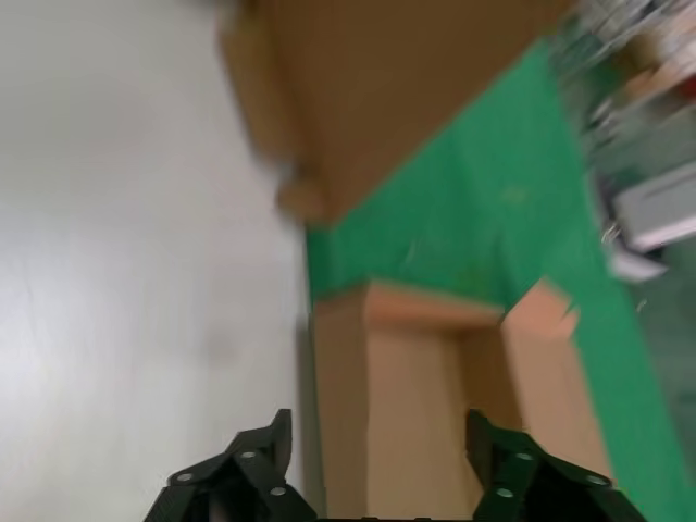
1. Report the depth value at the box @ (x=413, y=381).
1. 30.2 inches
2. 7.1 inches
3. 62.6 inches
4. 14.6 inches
4
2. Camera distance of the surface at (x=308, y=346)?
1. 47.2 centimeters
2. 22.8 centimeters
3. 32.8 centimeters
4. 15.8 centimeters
3
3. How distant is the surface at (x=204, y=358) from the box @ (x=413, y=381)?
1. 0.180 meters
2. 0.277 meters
1
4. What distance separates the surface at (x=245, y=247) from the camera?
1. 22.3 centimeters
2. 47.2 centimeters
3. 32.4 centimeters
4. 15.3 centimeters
3
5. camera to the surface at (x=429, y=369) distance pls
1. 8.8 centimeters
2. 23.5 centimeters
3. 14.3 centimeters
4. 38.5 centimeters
4
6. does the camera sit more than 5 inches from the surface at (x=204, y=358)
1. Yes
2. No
1
